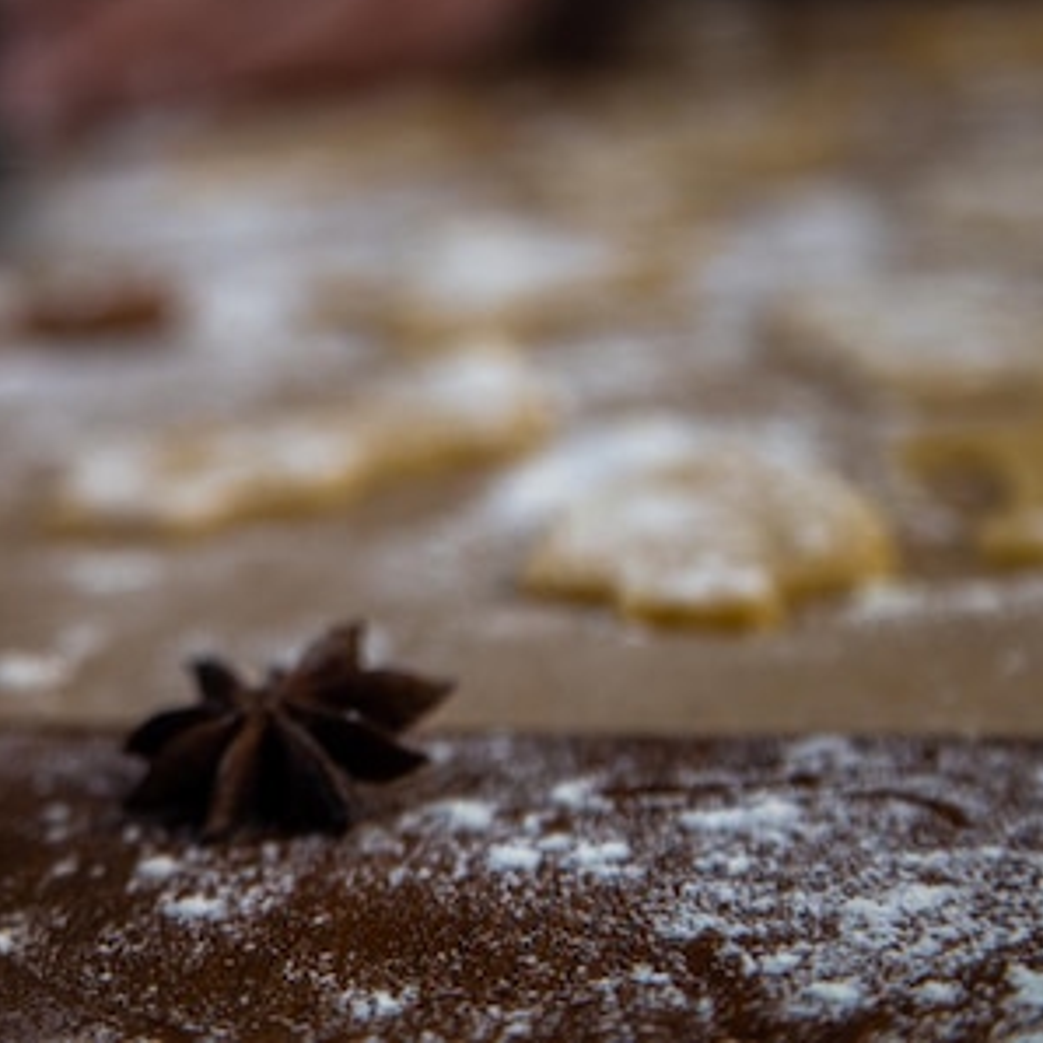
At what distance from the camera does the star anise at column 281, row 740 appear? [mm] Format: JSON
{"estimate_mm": 375}
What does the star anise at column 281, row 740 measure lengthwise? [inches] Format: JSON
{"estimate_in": 1.4}
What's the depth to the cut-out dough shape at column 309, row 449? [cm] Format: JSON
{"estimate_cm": 47.5}
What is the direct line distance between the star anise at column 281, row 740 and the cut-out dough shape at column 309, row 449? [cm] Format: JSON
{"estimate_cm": 10.3}
